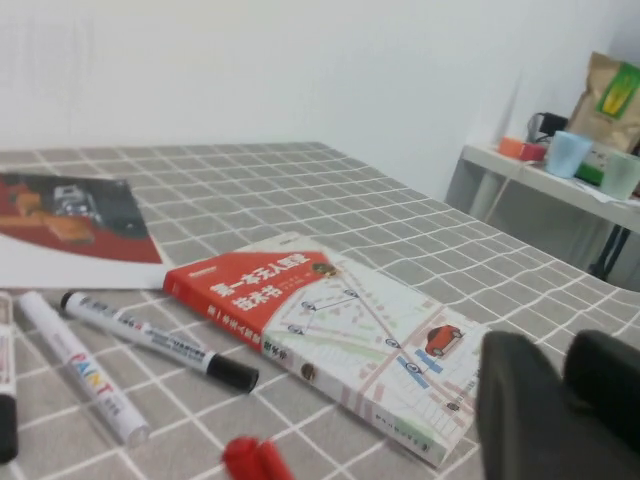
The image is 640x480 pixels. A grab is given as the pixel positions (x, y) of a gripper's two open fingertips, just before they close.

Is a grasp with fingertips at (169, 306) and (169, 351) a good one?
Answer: No

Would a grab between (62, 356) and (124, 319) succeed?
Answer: No

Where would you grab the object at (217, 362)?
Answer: [[162, 376], [167, 326]]

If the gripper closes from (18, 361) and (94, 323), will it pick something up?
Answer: No

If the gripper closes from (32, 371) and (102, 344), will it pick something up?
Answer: Yes

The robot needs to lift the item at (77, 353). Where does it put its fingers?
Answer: [[44, 371], [101, 355]]

